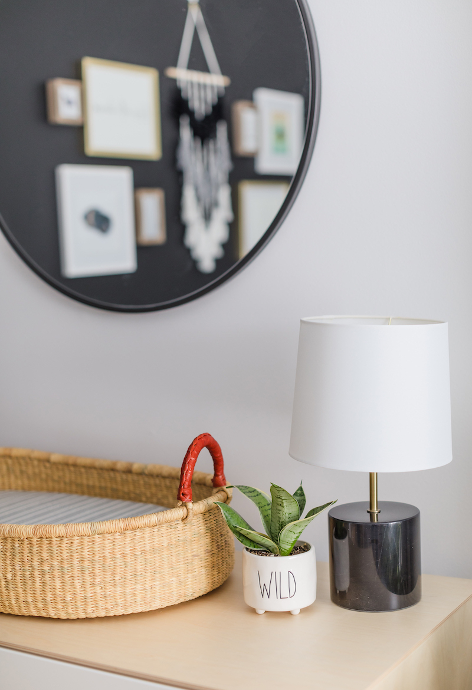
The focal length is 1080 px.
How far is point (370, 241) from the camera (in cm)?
174.3
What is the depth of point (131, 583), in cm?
156.6
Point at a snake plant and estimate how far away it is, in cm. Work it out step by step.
Location: (271, 518)
Edges: (226, 522), (335, 501)
Span in pixels = √((335 − 226)² + (522 − 501)²) = 111 px
Physical span ≈ 16.3 cm
Distance from the camera = focal length × physical span / span in pixels = 1080 × 16.3 / 111 = 158.6 cm
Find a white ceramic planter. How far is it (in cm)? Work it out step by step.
Location: (279, 581)
Edges: (242, 584), (315, 578)
Span in pixels = √((315 − 242)² + (584 − 578)²) = 73 px
Physical span ≈ 10.6 cm
Distance from the camera = focal length × physical span / span in pixels = 1080 × 10.6 / 73 = 156.8 cm
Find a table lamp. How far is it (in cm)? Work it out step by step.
Location: (371, 434)
Edges: (370, 318), (376, 610)
Span in pixels = √((376 − 370)² + (610 − 318)²) = 292 px
Physical span ≈ 40.7 cm
Distance from the camera = focal length × physical span / span in pixels = 1080 × 40.7 / 292 = 150.5 cm
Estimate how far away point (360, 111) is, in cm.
173.2
